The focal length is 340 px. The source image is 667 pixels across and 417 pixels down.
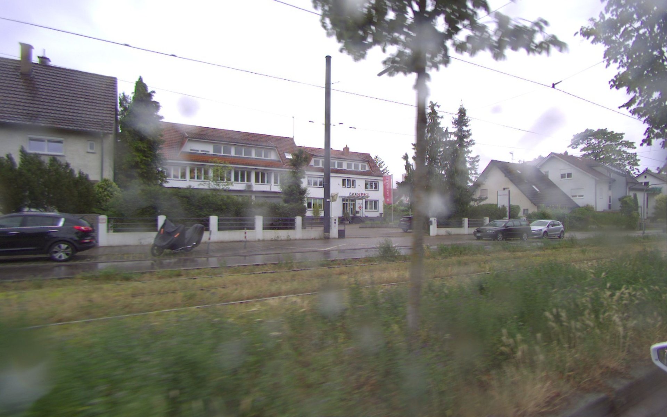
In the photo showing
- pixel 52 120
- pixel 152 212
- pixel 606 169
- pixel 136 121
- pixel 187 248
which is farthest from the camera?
pixel 606 169

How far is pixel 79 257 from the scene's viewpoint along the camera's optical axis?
1270cm

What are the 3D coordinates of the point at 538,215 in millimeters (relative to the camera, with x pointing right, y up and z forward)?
(23235, -485, 39179)

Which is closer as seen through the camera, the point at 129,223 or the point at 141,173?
the point at 129,223

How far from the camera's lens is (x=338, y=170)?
51792 millimetres

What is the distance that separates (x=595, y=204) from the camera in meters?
50.1

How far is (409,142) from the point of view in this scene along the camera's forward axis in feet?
97.7

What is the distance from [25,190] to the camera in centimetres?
1406

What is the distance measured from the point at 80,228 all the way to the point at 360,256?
33.0ft

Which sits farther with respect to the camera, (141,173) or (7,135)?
(141,173)

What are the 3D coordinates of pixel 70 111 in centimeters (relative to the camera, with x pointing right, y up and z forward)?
(-1571, 569, 2026)

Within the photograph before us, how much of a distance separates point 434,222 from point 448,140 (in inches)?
273

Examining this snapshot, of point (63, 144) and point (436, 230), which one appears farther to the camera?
point (436, 230)

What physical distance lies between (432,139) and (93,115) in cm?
2429

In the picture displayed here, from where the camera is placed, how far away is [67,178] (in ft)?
50.1

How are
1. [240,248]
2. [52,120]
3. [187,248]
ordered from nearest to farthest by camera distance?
[187,248] → [240,248] → [52,120]

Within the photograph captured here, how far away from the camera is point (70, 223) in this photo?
39.6 ft

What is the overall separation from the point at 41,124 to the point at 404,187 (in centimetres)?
2451

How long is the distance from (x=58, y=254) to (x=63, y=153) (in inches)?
410

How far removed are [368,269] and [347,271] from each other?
0.96 metres

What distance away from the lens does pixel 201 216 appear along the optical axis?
1864 centimetres

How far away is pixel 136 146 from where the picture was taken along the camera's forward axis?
81.6 ft

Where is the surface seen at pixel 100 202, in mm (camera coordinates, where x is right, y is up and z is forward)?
(-12206, 419, 17710)
